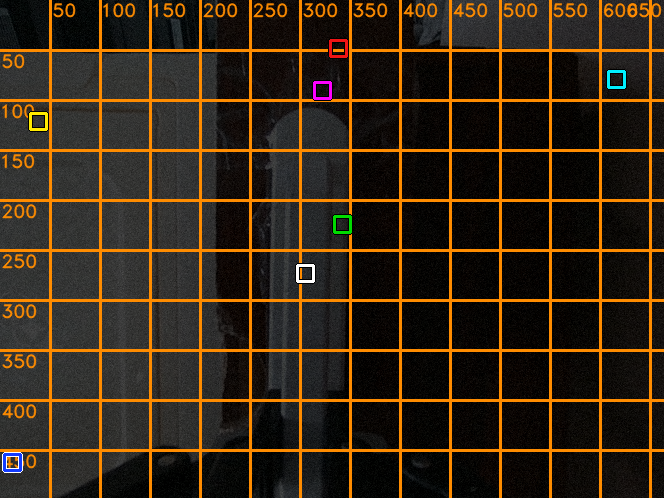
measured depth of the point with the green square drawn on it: 0.150 metres
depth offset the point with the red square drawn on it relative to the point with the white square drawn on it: 0.029 metres
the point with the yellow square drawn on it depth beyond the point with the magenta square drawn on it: 0.086 metres
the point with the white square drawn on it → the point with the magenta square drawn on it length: 0.077 metres
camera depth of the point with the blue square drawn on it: 0.261 metres
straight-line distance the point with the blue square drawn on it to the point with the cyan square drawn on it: 0.410 metres
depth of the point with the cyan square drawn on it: 0.209 metres
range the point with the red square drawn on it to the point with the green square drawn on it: 0.071 metres
